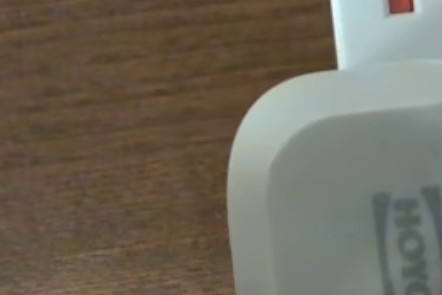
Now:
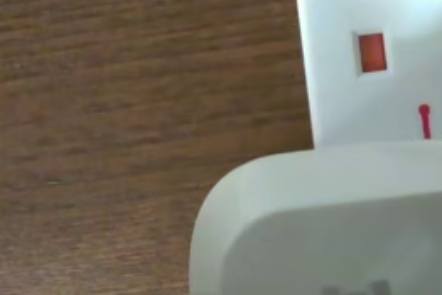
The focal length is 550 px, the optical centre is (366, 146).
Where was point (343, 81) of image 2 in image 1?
[370, 22]
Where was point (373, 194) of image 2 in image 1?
[424, 102]
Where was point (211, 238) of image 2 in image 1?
[254, 150]
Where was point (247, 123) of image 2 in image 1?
[262, 76]
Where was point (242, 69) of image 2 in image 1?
[258, 23]
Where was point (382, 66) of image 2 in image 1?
[409, 8]
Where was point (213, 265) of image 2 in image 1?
[258, 174]
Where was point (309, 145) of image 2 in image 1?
hidden
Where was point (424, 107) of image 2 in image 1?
out of view
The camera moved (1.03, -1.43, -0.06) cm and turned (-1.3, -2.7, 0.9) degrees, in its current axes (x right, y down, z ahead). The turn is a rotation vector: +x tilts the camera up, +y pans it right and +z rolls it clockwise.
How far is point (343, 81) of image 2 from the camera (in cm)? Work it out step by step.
In image 1: (370, 22)
Lens distortion: small
Corrected for the turn = (370, 22) rotated by (1.3, 2.7, -0.9) degrees = (394, 8)
Disparity in y = 8 − 81 = -73 px
Pixels from centre = 8 − 146 = -138 px
Depth = (focal length × move down − pixels from centre × move ahead) / disparity = (550 × (-1.43) − (-138) × (-0.06)) / (-73) = (-786.5 − 8.28) / (-73) = -794.78 / (-73) = 10.9 cm
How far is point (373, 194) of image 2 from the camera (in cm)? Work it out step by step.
In image 1: (424, 102)
Lens distortion: small
Corrected for the turn = (424, 102) rotated by (1.3, 2.7, -0.9) degrees = (450, 88)
Disparity in y = 88 − 194 = -106 px
Pixels from centre = 88 − 146 = -58 px
Depth = (focal length × move down − pixels from centre × move ahead) / disparity = (550 × (-1.43) − (-58) × (-0.06)) / (-106) = (-786.5 − 3.48) / (-106) = -789.98 / (-106) = 7.5 cm
